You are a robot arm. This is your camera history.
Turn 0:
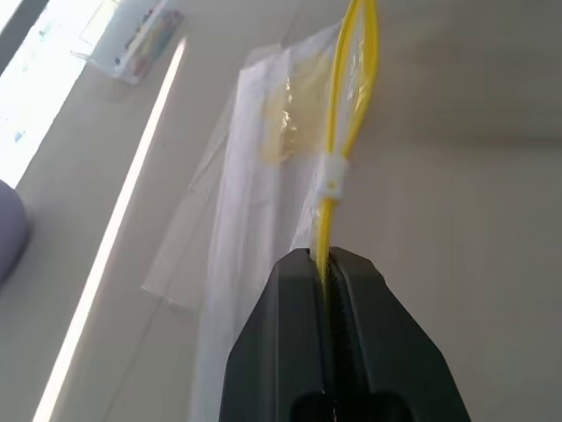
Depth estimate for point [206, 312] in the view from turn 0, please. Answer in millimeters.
215
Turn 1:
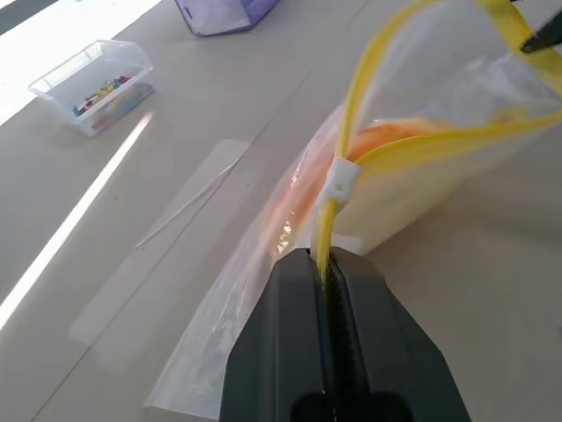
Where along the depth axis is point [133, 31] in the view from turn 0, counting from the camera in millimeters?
454
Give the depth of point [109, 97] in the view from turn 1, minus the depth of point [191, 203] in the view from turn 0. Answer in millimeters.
151
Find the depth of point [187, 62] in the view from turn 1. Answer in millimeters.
484
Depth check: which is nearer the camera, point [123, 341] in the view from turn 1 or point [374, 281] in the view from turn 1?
point [374, 281] in the view from turn 1
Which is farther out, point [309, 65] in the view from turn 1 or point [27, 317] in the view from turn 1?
point [309, 65] in the view from turn 1
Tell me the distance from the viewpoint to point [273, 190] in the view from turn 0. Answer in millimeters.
218
